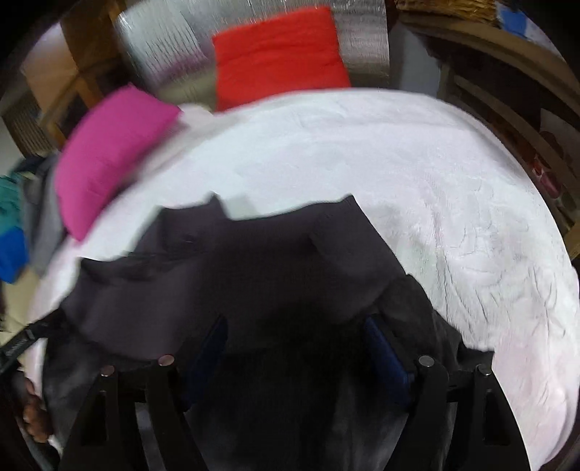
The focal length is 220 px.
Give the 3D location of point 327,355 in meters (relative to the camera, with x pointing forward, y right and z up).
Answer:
(0.113, 0.019, -0.055)

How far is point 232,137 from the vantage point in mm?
360

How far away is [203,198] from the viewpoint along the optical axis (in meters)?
0.281

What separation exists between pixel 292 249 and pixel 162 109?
42.3cm

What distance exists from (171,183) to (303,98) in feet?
1.064

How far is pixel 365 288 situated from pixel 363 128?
27.3cm

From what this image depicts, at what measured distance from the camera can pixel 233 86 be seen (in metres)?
0.488

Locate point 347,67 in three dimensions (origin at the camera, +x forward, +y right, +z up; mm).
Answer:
(544, 184, 643)

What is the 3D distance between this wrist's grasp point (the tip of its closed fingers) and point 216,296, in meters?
0.059

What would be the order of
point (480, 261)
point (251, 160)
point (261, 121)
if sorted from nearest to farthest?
point (480, 261), point (251, 160), point (261, 121)

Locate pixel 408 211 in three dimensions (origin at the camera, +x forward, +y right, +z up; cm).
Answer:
(20.0, 11.6, 4.4)

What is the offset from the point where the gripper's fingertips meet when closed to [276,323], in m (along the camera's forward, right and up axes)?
(0.002, -0.012, -0.005)

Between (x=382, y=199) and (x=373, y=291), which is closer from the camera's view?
(x=373, y=291)

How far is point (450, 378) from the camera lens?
0.189 ft

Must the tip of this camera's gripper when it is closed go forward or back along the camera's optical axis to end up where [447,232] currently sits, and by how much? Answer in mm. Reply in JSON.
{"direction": "forward", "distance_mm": 51}

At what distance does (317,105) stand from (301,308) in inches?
15.87

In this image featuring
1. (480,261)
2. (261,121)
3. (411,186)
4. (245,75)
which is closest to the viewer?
(480,261)

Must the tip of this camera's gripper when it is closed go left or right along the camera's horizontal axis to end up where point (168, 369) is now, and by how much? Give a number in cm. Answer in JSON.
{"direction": "left", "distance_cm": 4.6}

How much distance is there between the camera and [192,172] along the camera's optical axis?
32.9 cm

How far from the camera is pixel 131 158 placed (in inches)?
13.17

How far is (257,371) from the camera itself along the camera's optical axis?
0.114 metres

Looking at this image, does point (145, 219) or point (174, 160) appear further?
point (174, 160)

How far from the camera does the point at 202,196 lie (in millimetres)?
284

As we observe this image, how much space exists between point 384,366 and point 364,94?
1.678ft

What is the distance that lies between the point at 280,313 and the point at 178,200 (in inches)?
10.31

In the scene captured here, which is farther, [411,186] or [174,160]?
[174,160]

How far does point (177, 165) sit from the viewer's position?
1.204 ft
